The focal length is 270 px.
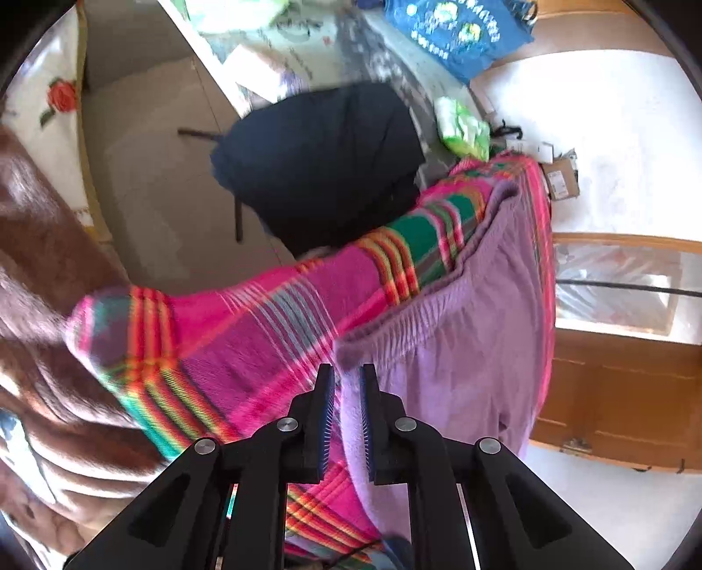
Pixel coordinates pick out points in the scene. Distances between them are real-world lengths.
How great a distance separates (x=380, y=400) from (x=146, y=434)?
5.00 inches

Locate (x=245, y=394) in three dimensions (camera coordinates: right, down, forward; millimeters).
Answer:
(-57, 50, 133)

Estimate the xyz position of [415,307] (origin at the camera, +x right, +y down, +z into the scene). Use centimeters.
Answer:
(4.8, 0.4, 19.4)

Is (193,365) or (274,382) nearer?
(193,365)

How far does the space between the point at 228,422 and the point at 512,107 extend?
185.7 cm

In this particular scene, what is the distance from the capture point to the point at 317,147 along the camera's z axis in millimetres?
265

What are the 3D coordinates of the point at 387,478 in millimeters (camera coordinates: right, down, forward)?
(11, 52, 67)

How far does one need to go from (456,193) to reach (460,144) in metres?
0.281

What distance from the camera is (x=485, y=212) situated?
0.905ft

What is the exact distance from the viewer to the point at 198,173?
753 mm

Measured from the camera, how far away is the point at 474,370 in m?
0.273

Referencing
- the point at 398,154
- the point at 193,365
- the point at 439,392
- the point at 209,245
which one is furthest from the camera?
the point at 209,245

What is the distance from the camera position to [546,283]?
1.835ft

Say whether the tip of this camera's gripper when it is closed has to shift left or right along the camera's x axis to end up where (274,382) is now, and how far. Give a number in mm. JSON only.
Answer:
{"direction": "left", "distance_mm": 42}

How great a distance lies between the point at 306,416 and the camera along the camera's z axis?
0.085 metres

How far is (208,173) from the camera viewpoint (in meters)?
0.773

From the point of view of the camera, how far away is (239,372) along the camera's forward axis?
0.131 meters

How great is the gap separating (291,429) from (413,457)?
0.121 feet

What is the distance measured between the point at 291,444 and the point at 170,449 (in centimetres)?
9.5

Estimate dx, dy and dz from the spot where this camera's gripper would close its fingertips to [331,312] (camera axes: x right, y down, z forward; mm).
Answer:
(-11, -28, 32)

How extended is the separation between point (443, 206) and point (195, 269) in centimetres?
82.8

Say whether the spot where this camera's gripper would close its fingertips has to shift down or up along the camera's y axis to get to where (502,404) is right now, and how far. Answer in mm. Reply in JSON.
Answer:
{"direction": "down", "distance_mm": 121}

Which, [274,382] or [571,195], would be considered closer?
[274,382]

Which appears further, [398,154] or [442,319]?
[398,154]

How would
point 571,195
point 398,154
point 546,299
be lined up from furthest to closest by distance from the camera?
point 571,195 → point 546,299 → point 398,154

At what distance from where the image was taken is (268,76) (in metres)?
0.214

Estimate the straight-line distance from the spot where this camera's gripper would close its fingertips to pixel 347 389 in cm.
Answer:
3.8
